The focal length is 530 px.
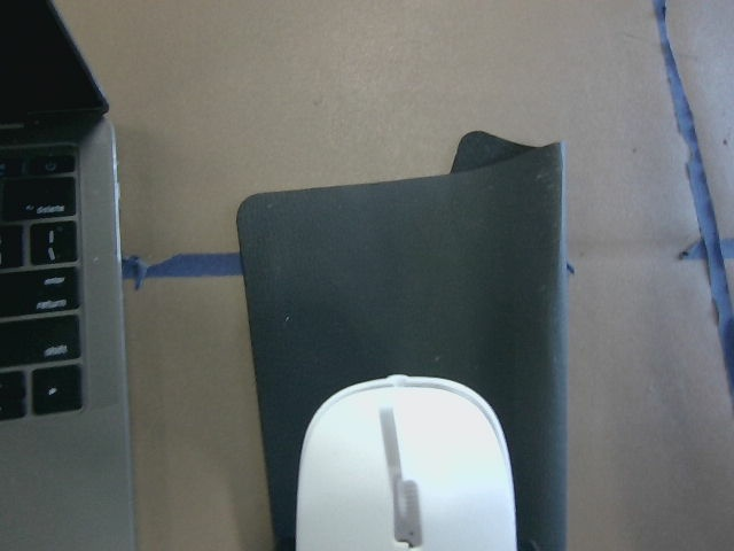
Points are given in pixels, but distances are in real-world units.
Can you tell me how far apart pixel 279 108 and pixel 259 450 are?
0.151 meters

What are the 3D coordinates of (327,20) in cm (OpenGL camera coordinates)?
(-2.0, 12.7, -26.1)

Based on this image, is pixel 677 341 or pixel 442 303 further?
pixel 677 341

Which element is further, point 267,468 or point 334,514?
point 267,468

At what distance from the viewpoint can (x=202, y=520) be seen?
7.96 inches

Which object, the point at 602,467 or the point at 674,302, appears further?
the point at 674,302

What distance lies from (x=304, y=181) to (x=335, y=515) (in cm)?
14.1

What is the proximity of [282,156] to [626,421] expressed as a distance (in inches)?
7.67

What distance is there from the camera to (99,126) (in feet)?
0.727

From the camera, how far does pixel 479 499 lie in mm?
158

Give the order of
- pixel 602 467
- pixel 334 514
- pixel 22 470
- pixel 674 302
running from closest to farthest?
pixel 334 514 < pixel 22 470 < pixel 602 467 < pixel 674 302

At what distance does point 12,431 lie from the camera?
19.7 centimetres

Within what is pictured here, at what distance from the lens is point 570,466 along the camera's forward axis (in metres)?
0.229

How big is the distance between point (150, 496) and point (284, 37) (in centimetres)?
20.9

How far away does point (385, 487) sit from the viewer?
15.7 cm

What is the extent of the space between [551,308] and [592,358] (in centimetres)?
3.8

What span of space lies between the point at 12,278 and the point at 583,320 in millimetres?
240

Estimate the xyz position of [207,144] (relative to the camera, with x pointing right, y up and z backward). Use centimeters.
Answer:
(-7.1, 6.0, -23.7)

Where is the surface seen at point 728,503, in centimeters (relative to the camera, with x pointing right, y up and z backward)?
(16.2, -10.1, -23.7)

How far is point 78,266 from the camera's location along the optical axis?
0.210 metres

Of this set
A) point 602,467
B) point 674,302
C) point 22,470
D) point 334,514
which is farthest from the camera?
point 674,302

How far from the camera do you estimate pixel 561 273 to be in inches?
8.98

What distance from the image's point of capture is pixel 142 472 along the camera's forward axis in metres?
0.202
